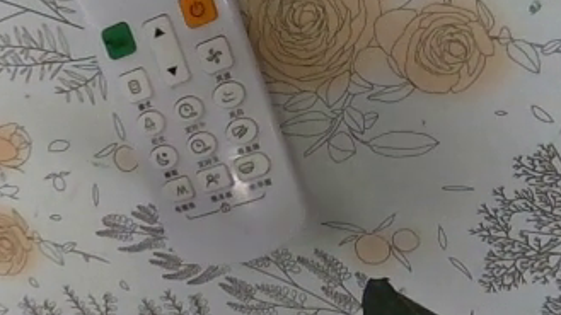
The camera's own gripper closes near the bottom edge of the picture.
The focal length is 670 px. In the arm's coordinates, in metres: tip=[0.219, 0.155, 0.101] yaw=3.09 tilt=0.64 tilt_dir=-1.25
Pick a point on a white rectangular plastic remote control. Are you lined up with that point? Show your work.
White rectangular plastic remote control: pixel (161, 22)
Where the gripper would land if lowered straight down: (233, 221)
Offset right in the picture ≈ -0.022 m
Offset up in the picture ≈ 0.060 m
Picture right, in the arm's axes = (cos(yaw), sin(yaw)) = (cos(3.09), sin(3.09)) = (-0.999, 0.052)
Picture up, in the arm's axes = (-sin(yaw), cos(yaw)) = (-0.052, -0.999)
Move = offset right × picture right + offset up × picture up = -0.022 × (-0.999, 0.052) + 0.060 × (-0.052, -0.999) = (0.019, -0.061) m
Target = tip + move = (0.219, 0.155) + (0.019, -0.061) = (0.238, 0.094) m
Length of the move = √(0.019² + (-0.061)²) = 0.064 m
Lined up (within 0.02 m)? 0.064 ≥ 0.02, so no
